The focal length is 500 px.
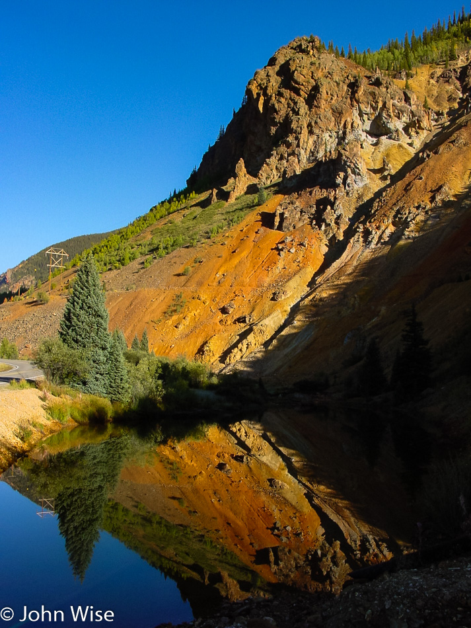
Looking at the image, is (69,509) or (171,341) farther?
(171,341)

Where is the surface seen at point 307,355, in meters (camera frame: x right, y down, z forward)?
(6.27, 3.65, 43.41)

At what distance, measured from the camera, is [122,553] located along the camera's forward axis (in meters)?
10.4

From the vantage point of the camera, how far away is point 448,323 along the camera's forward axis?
113ft

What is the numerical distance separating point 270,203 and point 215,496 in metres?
56.7

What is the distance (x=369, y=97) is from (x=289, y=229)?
2452 centimetres

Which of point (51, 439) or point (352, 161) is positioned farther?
point (352, 161)

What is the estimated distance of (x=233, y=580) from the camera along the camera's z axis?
9.01 metres

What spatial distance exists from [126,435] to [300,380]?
19812mm

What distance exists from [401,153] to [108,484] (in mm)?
60543

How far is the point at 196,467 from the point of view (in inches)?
715

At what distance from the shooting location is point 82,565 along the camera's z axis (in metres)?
9.85

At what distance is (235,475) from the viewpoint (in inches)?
672

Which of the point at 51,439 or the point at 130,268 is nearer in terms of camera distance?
the point at 51,439

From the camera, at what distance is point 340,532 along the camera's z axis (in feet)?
36.7

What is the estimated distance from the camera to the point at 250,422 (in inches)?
1185

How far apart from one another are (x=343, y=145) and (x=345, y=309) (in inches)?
1217

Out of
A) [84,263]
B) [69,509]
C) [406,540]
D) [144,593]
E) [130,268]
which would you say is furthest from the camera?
[130,268]

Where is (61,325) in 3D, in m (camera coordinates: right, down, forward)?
(-9.55, 0.63, 27.31)

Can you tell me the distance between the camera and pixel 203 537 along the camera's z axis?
11.3m

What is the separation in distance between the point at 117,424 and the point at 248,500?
48.0 ft

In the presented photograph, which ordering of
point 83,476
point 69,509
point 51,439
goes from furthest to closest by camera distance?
point 51,439 > point 83,476 > point 69,509

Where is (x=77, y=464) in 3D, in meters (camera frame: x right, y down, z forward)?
(-5.67, 5.39, 17.89)
